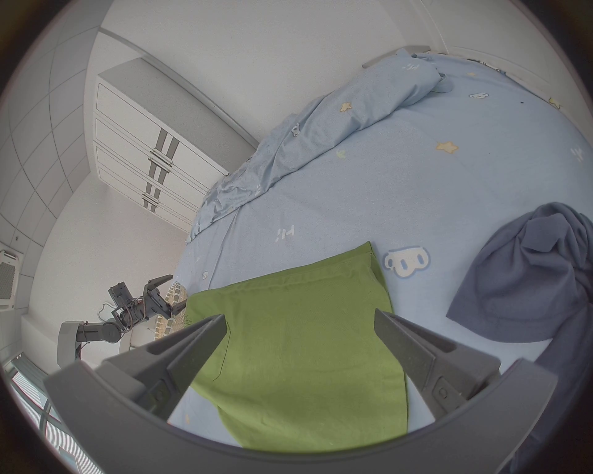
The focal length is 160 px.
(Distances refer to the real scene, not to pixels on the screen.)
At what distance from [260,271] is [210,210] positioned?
64.1 cm

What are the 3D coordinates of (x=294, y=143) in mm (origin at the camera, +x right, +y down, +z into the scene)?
(-3, -283, 439)

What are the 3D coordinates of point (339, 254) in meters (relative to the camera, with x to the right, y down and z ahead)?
(0.062, 0.024, 0.221)

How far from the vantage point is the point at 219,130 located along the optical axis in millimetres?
1175

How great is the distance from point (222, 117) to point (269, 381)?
1780 millimetres

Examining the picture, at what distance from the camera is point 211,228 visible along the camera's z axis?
78.4 cm

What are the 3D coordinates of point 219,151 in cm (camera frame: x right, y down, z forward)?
(-62.1, -70.0, 113.1)

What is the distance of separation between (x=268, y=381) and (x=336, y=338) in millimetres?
121

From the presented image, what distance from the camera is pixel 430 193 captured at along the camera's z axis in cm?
16.9

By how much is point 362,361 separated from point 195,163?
1.502 m

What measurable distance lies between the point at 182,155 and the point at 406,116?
56.97 inches

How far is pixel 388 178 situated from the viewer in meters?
0.226

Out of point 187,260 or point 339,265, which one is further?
point 187,260

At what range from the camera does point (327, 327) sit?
0.176m

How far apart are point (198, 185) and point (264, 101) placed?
0.940 metres

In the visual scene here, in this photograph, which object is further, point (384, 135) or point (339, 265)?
point (384, 135)

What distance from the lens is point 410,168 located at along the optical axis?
0.206 m

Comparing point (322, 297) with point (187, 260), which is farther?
point (187, 260)

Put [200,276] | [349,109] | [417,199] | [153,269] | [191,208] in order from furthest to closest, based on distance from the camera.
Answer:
[153,269] → [191,208] → [200,276] → [349,109] → [417,199]

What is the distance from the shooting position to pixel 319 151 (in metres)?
0.399

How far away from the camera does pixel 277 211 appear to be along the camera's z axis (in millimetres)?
399

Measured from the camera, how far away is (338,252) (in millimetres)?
228

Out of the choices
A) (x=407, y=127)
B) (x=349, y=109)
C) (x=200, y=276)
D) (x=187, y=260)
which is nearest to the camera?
(x=407, y=127)
